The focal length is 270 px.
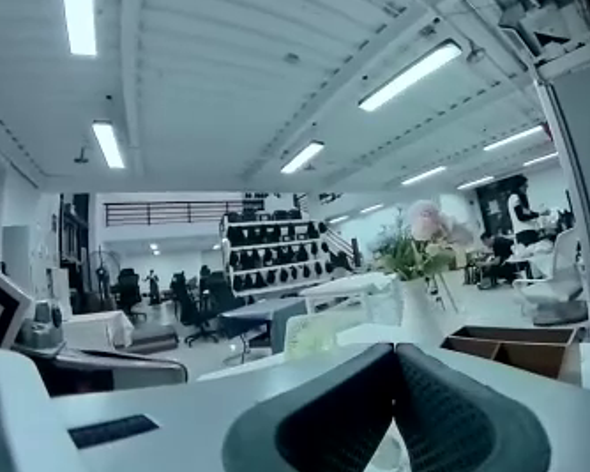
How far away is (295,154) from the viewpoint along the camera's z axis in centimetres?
392.1

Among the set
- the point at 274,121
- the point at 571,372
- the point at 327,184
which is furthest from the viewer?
the point at 327,184

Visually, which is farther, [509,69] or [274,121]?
[274,121]

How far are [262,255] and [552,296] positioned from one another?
450.0cm

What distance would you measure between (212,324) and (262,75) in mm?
3844

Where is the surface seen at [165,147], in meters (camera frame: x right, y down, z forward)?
(-1.915, -1.203, 3.867)

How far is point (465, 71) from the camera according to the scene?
227.9 centimetres

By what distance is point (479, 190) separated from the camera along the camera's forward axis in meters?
3.54

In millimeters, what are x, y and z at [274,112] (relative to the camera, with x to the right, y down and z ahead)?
(-315, -1515, 3260)

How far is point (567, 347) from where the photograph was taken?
188mm

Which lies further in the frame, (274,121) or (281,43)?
(274,121)

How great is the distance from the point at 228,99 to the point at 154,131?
117.8 centimetres

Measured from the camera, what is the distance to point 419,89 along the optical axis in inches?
106.92

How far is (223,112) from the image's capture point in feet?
10.44

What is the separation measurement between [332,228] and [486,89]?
10.980ft

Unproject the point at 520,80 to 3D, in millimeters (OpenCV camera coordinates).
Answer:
(2563, -1922, 2125)

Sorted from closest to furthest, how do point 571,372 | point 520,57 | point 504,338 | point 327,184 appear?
point 571,372, point 504,338, point 520,57, point 327,184

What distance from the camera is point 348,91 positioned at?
2547 millimetres

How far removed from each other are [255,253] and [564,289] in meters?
4.63

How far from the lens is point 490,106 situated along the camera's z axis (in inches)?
106.25

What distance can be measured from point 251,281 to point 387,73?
4.01 m

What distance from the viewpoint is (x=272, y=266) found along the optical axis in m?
5.18

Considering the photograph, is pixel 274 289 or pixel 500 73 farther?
pixel 274 289
